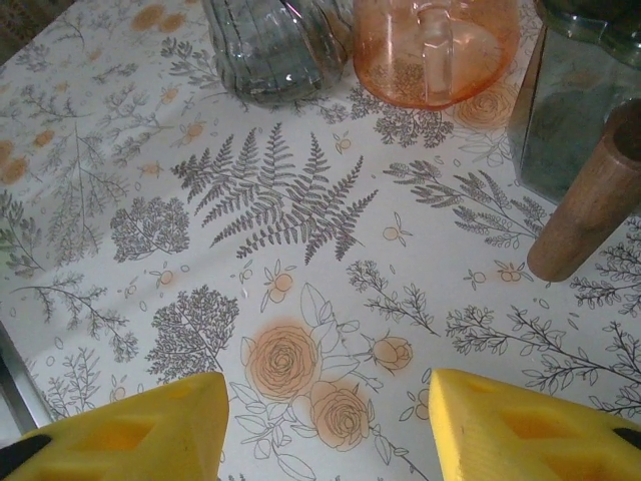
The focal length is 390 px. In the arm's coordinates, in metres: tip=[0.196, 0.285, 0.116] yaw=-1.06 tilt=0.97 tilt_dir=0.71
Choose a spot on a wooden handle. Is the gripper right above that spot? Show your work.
Wooden handle: at (604, 194)
Where the gripper would land: (389, 419)
Error right in the image ≈ 0.082 m
Error up in the image ≈ 0.054 m
Image right, in the arm's axes = (cos(yaw), sin(yaw)) = (cos(-1.06), sin(-1.06)) = (0.489, -0.872)
Image up, in the arm's axes = (-sin(yaw), cos(yaw)) = (0.872, 0.489)
Move = error right * image right + error up * image up = 0.082 * (0.489, -0.872) + 0.054 * (0.872, 0.489) = (0.087, -0.045) m
Target = tip + move = (0.196, 0.285) + (0.087, -0.045) = (0.283, 0.240) m
Distance to move = sqrt(0.087^2 + (-0.045)^2) = 0.098 m
Lined up (within 0.02 m)? 0.098 >= 0.02, so no
